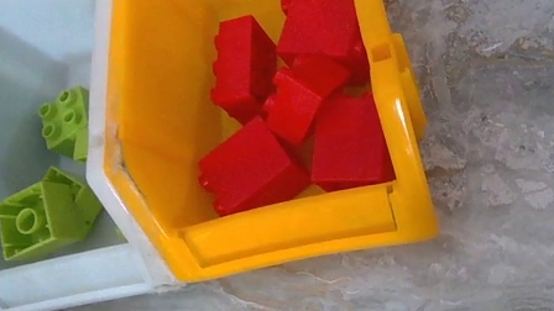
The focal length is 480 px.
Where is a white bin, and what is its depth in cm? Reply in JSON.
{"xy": [19, 35], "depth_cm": 29.6}
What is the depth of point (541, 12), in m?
0.234
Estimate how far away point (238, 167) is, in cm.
22.4
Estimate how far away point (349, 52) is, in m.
0.225
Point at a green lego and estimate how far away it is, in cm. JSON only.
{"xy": [63, 116], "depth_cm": 28.9}
